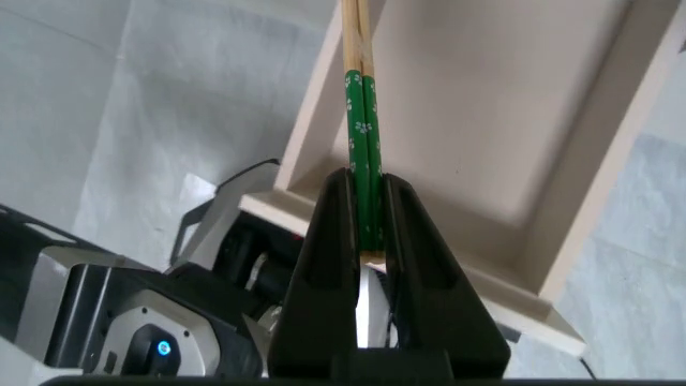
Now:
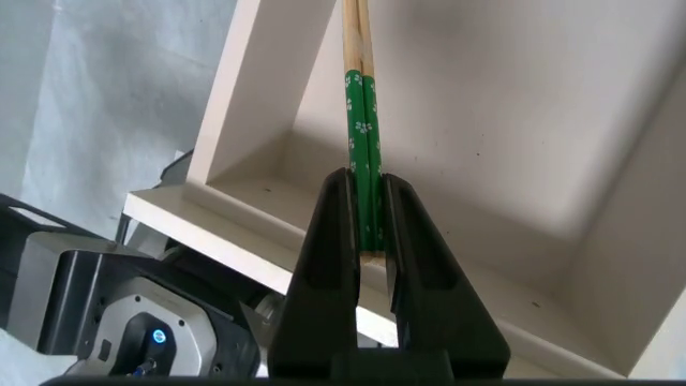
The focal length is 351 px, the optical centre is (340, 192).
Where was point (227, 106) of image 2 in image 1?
[298, 144]
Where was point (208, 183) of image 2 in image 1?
[288, 189]
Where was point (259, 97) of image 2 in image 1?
[314, 136]
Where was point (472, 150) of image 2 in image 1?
[453, 168]
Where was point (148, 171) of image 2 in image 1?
[190, 189]
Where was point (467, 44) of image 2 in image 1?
[447, 99]
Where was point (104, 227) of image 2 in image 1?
[151, 238]
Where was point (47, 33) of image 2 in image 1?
[111, 78]
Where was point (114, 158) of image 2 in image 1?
[162, 178]
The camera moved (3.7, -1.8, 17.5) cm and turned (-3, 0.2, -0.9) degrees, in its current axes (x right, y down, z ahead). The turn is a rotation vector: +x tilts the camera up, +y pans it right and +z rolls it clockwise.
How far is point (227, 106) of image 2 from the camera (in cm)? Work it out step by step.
Match in image 1: (298, 144)
Lens distortion: small
Without the rotation = (298, 144) rotated by (3, -0.2, 0.9) degrees = (297, 124)
Shift in x = 297 - 227 = 70 px
Pixels from centre = 297 - 340 = -43 px
Depth = (focal length * move right - pixels from centre * move ahead) / shift = (351 * 3.7 - (-43) * 17.5) / 70 = (1298.7 - (-752.5)) / 70 = 2051.2 / 70 = 29.3 cm
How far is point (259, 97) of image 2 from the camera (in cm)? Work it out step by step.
Match in image 1: (314, 136)
Lens distortion: small
Without the rotation = (314, 136) rotated by (3, -0.2, 0.9) degrees = (314, 117)
Shift in x = 314 - 259 = 55 px
Pixels from centre = 314 - 340 = -26 px
Depth = (focal length * move right - pixels from centre * move ahead) / shift = (351 * 3.7 - (-26) * 17.5) / 55 = (1298.7 - (-455)) / 55 = 1753.7 / 55 = 31.9 cm
